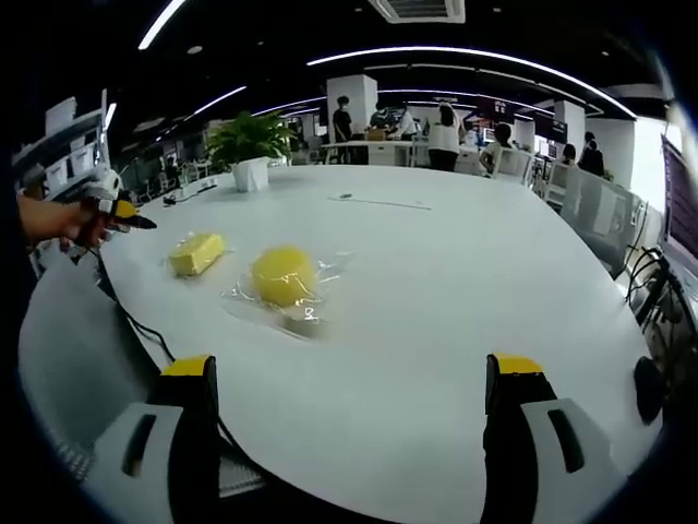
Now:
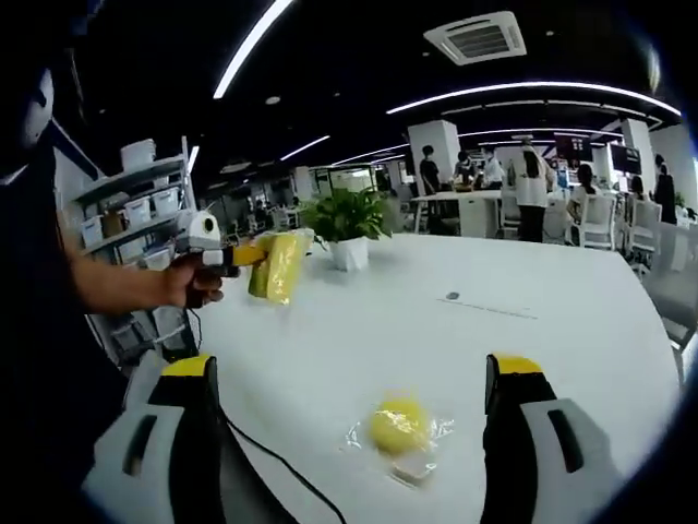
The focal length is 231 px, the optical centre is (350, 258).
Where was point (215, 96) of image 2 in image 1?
[140, 47]
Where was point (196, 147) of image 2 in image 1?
[114, 105]
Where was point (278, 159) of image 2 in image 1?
[192, 113]
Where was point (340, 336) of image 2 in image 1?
[236, 230]
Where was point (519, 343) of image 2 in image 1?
[413, 223]
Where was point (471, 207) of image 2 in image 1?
[380, 153]
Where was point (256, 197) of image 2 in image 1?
[168, 155]
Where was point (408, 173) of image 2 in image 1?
[321, 124]
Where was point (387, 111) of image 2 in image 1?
[308, 63]
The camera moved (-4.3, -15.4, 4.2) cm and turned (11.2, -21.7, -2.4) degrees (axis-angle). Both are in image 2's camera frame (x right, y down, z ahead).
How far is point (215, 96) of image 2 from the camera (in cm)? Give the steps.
Match in image 1: (140, 47)
Lens distortion: too large to triangulate
Depth by eye ≈ 200.4 cm
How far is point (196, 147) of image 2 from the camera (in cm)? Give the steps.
Match in image 1: (114, 105)
Lens distortion: too large to triangulate
Depth by eye ≈ 334.3 cm
